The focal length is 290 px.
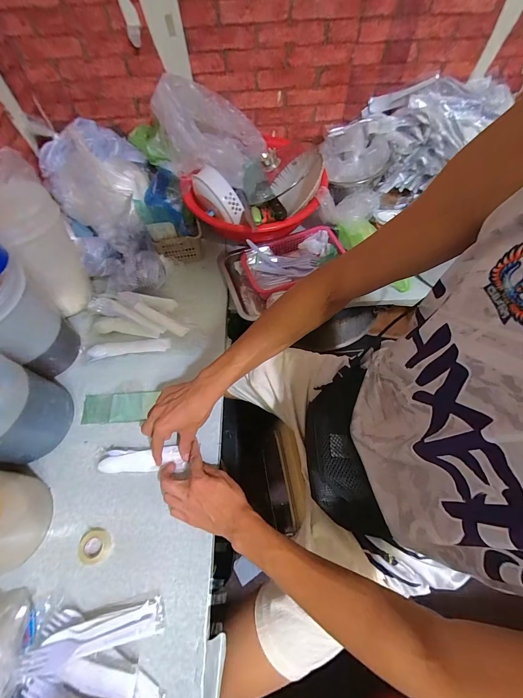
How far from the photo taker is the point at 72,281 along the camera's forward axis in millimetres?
613

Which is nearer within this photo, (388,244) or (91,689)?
(388,244)

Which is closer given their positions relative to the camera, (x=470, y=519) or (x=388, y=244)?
(x=470, y=519)

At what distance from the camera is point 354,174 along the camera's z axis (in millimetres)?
737

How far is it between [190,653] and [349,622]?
269mm

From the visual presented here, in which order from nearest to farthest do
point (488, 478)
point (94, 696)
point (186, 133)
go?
point (488, 478)
point (94, 696)
point (186, 133)

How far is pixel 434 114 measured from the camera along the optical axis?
65.9 centimetres

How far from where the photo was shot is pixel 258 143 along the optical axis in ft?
2.410

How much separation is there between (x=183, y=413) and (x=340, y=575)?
0.963 ft

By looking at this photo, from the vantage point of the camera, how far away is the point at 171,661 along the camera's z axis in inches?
16.22

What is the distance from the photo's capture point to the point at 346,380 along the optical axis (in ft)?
1.706

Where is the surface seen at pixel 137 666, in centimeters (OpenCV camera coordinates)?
(-16.8, 42.7, 40.1)

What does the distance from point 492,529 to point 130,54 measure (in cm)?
97.5

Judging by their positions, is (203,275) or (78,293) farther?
(203,275)

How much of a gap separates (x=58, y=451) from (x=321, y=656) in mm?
533

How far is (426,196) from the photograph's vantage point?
288 mm

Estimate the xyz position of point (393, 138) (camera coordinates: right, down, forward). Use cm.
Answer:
(32.4, -51.7, 71.5)

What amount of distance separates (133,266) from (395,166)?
679 millimetres

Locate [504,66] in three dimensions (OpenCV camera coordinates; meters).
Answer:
(0.591, -0.687, 0.704)

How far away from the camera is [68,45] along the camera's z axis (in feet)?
2.014

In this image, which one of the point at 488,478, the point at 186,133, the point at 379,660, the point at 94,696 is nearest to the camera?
the point at 488,478

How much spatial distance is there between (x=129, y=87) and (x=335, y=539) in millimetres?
1028

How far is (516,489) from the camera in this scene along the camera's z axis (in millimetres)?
201
